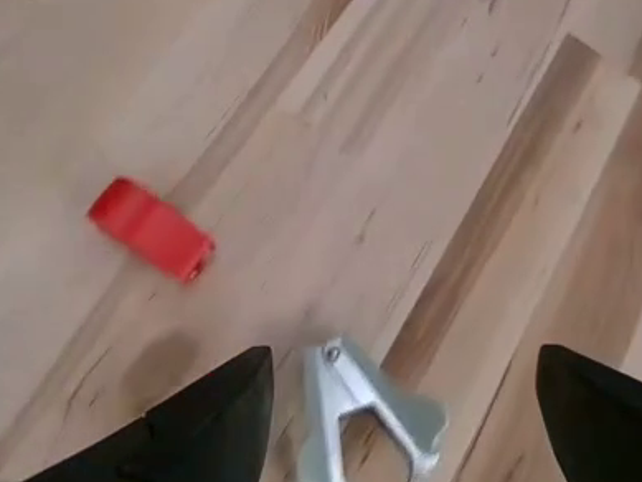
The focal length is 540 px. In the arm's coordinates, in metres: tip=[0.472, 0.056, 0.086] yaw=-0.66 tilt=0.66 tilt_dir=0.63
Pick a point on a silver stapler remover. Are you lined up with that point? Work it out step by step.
Silver stapler remover: at (340, 383)
Where the gripper would land if it went straight down: (348, 387)
Offset right in the picture ≈ -0.003 m
Offset up in the picture ≈ 0.002 m
Picture right, in the arm's axes = (cos(yaw), sin(yaw)) = (cos(-0.66), sin(-0.66)) = (0.790, -0.613)
Picture up, in the arm's axes = (-sin(yaw), cos(yaw)) = (0.613, 0.790)
Move = offset right · picture right + offset up · picture up = -0.003 · (0.790, -0.613) + 0.002 · (0.613, 0.790) = (-0.001, 0.003) m
New position = tip + move = (0.472, 0.056) + (-0.001, 0.003) = (0.471, 0.059) m
Length of the move = √((-0.001)² + 0.003²) = 0.003 m
Lined up (within 0.02 m)? 0.003 < 0.02, so yes
